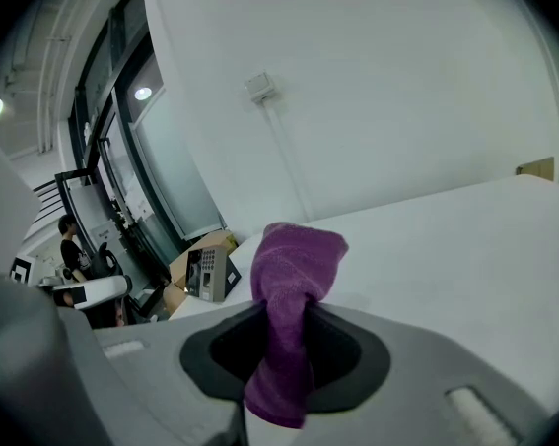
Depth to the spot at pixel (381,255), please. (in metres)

0.246 m

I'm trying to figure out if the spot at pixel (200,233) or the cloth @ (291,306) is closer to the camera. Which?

The cloth @ (291,306)

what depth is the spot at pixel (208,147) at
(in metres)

0.537 m

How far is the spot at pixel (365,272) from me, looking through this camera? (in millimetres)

230 mm

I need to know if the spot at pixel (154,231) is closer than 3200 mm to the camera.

Yes

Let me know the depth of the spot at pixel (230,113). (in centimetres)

47.0 cm

